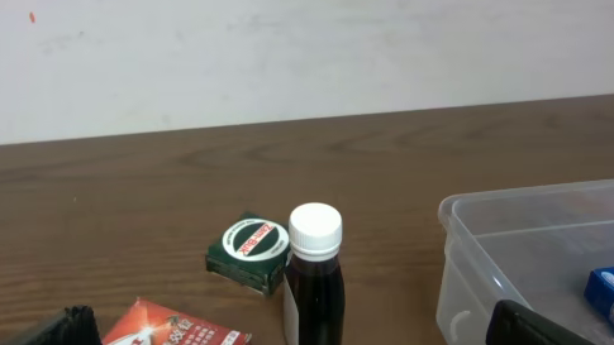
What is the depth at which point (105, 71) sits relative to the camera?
1.743 feet

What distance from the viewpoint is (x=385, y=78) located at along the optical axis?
2.014ft

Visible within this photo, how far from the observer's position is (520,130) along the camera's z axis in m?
0.600

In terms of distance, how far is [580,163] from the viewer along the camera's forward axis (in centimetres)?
51.5

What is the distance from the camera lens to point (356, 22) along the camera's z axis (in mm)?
564

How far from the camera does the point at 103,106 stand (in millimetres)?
555

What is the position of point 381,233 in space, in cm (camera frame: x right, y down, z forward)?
(7.1, 5.8, 39.8)

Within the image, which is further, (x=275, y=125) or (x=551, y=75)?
(x=551, y=75)

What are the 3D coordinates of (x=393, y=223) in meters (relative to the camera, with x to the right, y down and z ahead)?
(0.084, 0.050, 0.412)

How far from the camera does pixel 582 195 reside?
27.5 cm

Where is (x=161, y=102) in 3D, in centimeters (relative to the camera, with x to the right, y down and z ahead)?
(-20.5, -9.8, 56.7)

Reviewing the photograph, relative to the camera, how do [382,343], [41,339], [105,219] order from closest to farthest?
1. [41,339]
2. [382,343]
3. [105,219]

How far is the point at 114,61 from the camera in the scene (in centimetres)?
52.8

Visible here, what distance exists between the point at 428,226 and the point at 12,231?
1.361 ft

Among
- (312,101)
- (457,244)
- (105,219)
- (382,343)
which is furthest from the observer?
(312,101)

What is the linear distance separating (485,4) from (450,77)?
0.108 metres

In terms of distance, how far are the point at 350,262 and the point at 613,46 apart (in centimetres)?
60.4

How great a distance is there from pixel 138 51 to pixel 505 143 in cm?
50.1

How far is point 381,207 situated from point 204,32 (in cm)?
32.0

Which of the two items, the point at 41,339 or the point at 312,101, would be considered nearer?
the point at 41,339

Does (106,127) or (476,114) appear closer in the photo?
(106,127)

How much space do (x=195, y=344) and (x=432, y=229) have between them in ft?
0.821

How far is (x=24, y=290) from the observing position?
32.6 centimetres
